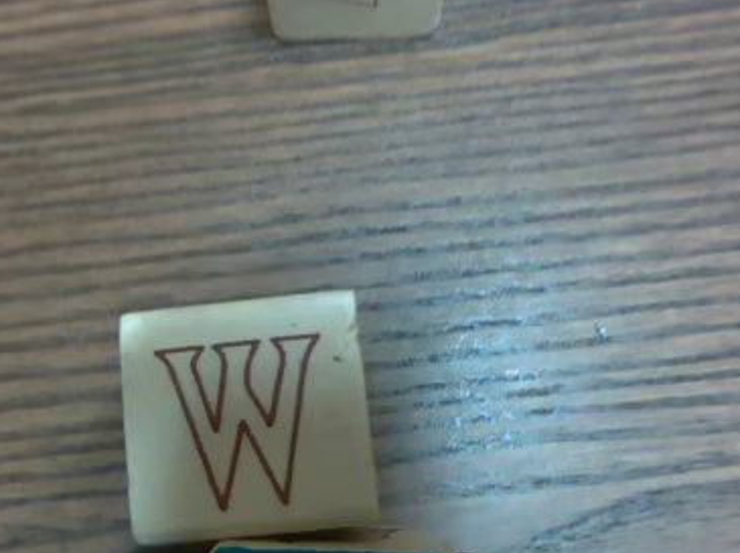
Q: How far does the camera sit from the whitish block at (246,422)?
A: 0.081 m
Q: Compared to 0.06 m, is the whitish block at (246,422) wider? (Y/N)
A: N
